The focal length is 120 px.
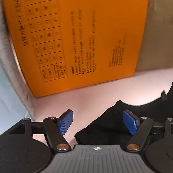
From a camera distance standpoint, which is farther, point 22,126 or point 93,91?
point 93,91

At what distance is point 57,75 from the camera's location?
18.2cm

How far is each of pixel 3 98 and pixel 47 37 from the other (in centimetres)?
9.6

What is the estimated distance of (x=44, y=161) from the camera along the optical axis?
0.048m

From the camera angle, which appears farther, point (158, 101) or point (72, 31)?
point (158, 101)

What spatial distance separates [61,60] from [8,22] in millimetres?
95

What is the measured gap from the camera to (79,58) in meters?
0.172

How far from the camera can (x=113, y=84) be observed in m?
0.215

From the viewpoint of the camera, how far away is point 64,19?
12.8 cm

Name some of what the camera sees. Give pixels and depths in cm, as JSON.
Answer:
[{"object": "pink bench", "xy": [97, 95], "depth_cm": 19.8}, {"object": "black garment", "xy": [152, 110], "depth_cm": 16.5}, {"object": "orange box", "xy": [81, 34], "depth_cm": 14.8}]

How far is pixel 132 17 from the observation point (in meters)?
0.140

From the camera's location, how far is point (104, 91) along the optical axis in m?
0.204

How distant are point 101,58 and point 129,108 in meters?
0.089

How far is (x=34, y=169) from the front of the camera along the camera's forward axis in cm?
4.3

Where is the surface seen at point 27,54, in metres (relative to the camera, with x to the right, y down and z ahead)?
(-0.082, -0.043, 0.146)

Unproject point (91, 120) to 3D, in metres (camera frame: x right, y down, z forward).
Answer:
(0.007, 0.048, 0.167)

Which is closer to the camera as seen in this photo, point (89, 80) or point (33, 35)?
point (33, 35)

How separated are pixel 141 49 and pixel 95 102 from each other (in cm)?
13.2
